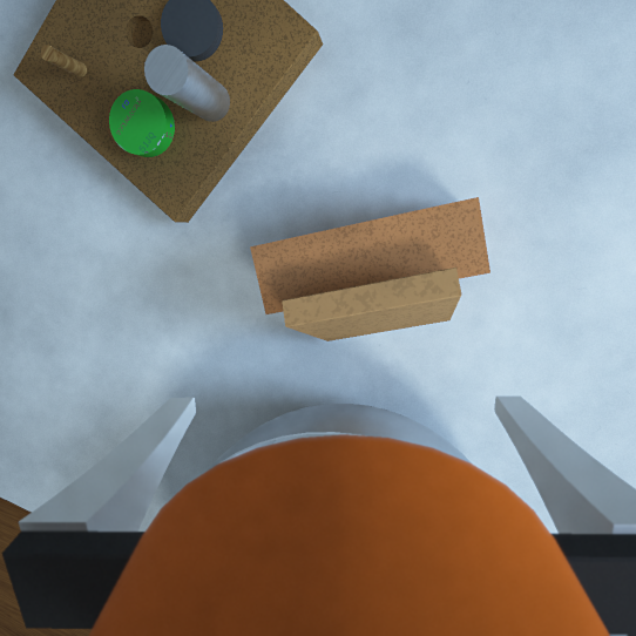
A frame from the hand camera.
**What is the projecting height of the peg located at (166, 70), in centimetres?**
About 6 centimeters

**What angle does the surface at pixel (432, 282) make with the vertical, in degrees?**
About 71 deg

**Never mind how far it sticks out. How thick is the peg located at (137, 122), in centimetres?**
About 4 centimeters

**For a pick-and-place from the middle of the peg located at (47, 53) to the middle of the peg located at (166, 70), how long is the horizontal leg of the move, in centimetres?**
About 9 centimeters

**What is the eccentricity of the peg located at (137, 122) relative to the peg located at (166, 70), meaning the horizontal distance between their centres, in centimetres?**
About 5 centimeters

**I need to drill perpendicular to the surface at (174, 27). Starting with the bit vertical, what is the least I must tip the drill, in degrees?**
About 0 deg

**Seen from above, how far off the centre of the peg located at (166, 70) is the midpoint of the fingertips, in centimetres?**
About 17 centimeters

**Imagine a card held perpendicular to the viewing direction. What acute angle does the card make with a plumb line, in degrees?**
About 75 deg

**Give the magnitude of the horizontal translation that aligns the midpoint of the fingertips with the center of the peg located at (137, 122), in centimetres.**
About 19 centimeters

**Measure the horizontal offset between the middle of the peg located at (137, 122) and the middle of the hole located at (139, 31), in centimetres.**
About 6 centimeters

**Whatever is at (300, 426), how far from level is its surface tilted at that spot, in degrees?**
About 89 deg

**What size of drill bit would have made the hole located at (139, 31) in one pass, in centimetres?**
About 2 centimeters

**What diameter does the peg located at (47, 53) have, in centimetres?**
About 1 centimeter

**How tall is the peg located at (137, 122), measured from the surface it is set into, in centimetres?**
About 1 centimeter

